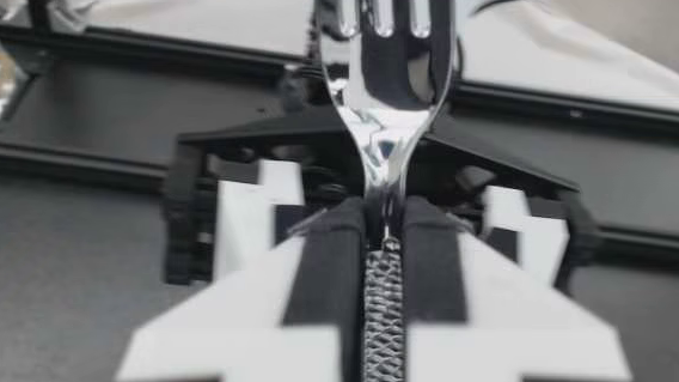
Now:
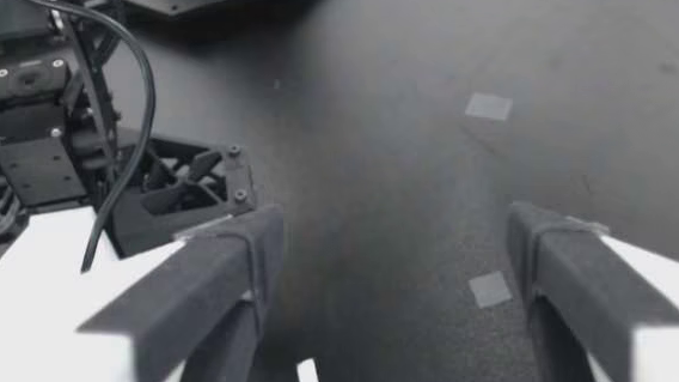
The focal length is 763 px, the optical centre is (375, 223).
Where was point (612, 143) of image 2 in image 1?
out of view
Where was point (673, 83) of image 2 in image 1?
out of view
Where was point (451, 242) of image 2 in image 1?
out of view
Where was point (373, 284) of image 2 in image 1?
out of view
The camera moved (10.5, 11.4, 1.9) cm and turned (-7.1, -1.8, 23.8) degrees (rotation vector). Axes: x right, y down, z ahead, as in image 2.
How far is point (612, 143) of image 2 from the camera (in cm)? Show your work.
Match in image 1: out of view, so can't triangulate
Estimated depth ≈ 45.6 cm
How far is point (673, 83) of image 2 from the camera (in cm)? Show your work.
Match in image 1: out of view, so can't triangulate
Estimated depth ≈ 47.3 cm
